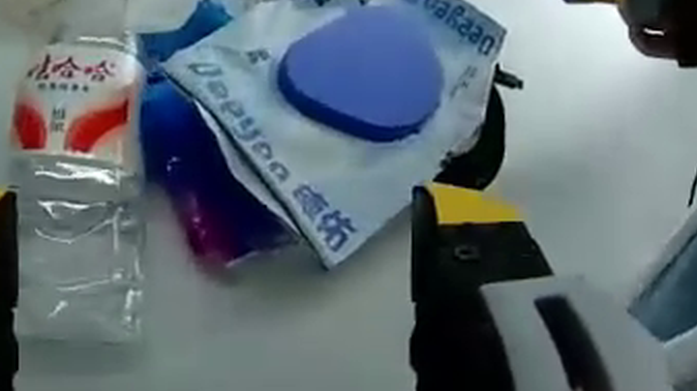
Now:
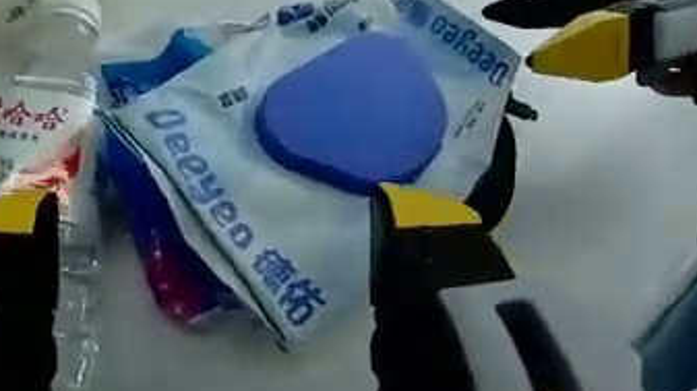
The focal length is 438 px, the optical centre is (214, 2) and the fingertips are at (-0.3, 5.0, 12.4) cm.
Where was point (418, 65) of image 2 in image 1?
[415, 34]
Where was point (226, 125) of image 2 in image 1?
[255, 78]
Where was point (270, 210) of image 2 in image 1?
[300, 153]
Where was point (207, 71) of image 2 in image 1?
[234, 32]
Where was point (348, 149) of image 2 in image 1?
[362, 102]
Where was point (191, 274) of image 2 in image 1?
[224, 221]
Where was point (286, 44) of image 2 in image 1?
[298, 14]
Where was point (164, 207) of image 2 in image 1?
[212, 145]
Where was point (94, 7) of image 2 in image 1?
out of view
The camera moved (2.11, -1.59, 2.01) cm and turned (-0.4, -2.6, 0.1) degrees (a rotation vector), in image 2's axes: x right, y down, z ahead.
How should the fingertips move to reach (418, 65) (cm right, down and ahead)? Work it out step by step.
Match in image 1: (415, 34)
Lens distortion: noticeable, but triangulation still works here
With the camera's turn undone = (415, 34) rotated by (0.4, 2.6, -0.1) degrees = (440, 31)
Parallax in y = 31 − 65 = -34 px
Pixels from centre = 31 − 2 = 29 px
Depth = (focal length × move down − pixels from centre × move ahead) ÷ parallax = (438 × (-1.59) − 29 × 2.01) ÷ (-34) = (-696.42 − 58.29) ÷ (-34) = -754.71 ÷ (-34) = 22.2 cm
Right of the camera ≈ 11.3 cm
Down from the camera ≈ 3.5 cm
Offset = (right, down, depth) − fingertips = (11.3, 3.5, 22.2) − (-0.3, 5.0, 12.4) = (11.6, -1.5, 9.8) cm
Between the fingers? no
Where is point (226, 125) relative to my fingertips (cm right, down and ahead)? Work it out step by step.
Match in image 1: (255, 78)
Lens distortion: small
With the camera's turn undone = (255, 78) rotated by (0.4, 2.6, -0.1) degrees = (275, 75)
Parallax in y = 75 − 125 = -50 px
Pixels from centre = 75 − 2 = 73 px
Depth = (focal length × move down − pixels from centre × move ahead) ÷ parallax = (438 × (-1.59) − 73 × 2.01) ÷ (-50) = (-696.42 − 146.73) ÷ (-50) = -843.15 ÷ (-50) = 16.9 cm
Right of the camera ≈ 0.5 cm
Down from the camera ≈ 4.9 cm
Offset = (right, down, depth) − fingertips = (0.5, 4.9, 16.9) − (-0.3, 5.0, 12.4) = (0.8, -0.1, 4.5) cm
Between the fingers? no
